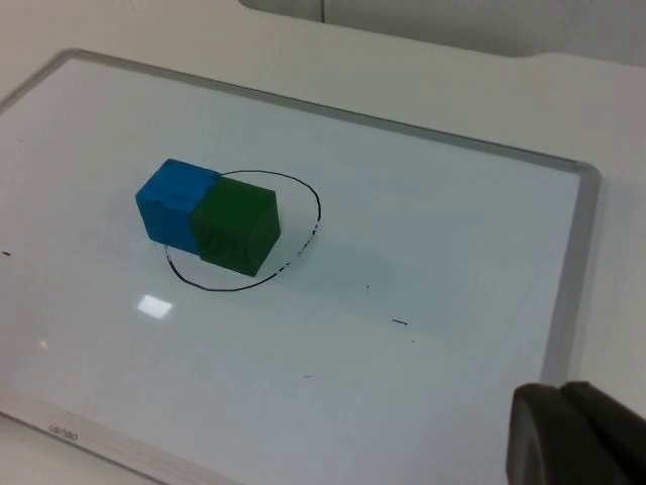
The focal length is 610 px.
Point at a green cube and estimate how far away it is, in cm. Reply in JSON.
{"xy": [234, 221], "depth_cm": 44.6}
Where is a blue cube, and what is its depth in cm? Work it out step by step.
Position in the image: (169, 197)
Edge pixels: (160, 243), (185, 163)
Apparent size = √((185 − 160)² + (243 − 163)²) = 84 px
Real size ≈ 6.7 cm
Depth = focal length × real size ÷ apparent size = 610 × 6.7 ÷ 84 = 48.7 cm
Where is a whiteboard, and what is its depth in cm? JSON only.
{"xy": [370, 366], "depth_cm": 41.7}
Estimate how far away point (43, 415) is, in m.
0.40
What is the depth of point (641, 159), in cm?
56.1
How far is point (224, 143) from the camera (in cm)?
58.1
